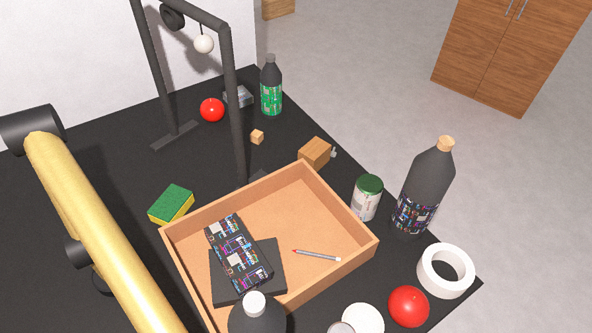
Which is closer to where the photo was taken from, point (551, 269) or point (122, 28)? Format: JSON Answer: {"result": "point (122, 28)"}
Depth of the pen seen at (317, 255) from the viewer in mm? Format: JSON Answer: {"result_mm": 868}
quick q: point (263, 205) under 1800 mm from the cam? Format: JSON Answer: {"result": true}
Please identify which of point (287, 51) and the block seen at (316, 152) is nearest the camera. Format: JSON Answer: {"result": "block seen at (316, 152)"}
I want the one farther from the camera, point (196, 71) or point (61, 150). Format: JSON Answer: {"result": "point (196, 71)"}
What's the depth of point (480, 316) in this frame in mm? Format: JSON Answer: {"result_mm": 1417}
